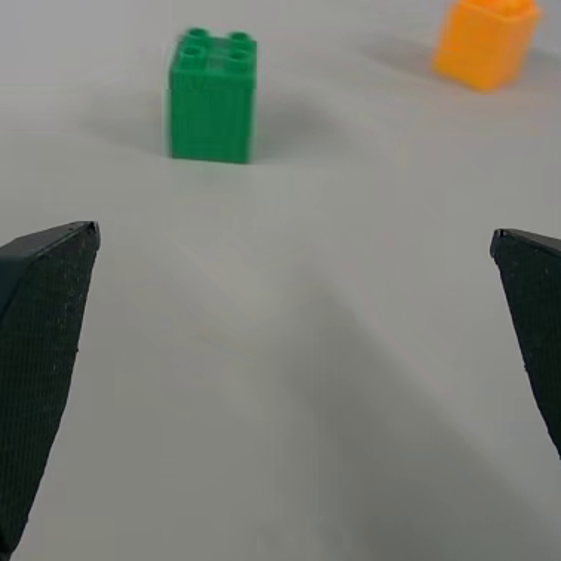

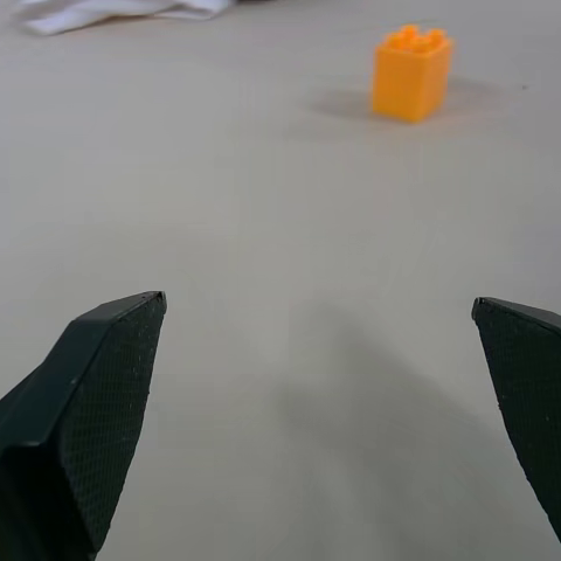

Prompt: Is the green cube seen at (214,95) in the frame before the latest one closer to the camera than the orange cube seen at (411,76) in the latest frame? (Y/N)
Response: Y

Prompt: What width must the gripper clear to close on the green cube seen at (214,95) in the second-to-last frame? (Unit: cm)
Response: 3.0

